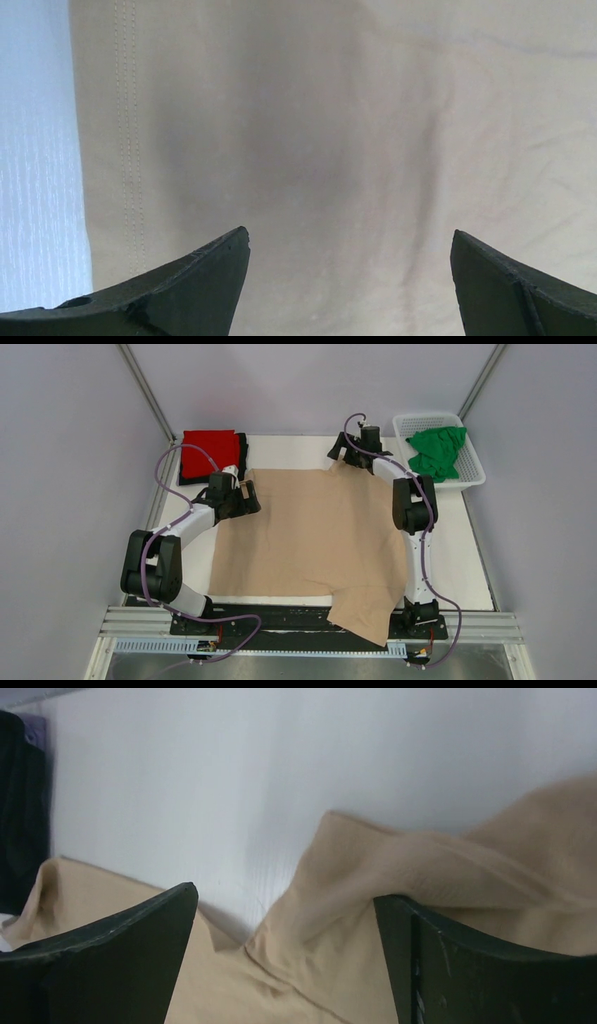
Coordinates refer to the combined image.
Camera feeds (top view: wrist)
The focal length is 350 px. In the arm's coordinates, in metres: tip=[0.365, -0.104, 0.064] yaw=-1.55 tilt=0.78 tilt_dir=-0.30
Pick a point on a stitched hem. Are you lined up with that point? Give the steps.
Stitched hem: at (127, 145)
Going straight down, the gripper lands at: (320, 213)
Error right in the image ≈ -0.093 m
Error up in the image ≈ 0.037 m
Image right, in the arm's axes = (cos(yaw), sin(yaw)) = (cos(-1.55), sin(-1.55)) = (0.021, -1.000)
Image up, in the arm's axes = (-sin(yaw), cos(yaw)) = (1.000, 0.021)
Move = error right × image right + error up × image up = -0.093 × (0.021, -1.000) + 0.037 × (1.000, 0.021) = (0.035, 0.094) m
Goal = tip + move = (0.365, -0.104) + (0.035, 0.094) = (0.400, -0.010) m
Distance to move = √(0.035² + 0.094²) = 0.100 m
Lined up (within 0.02 m)? 0.100 ≥ 0.02, so no
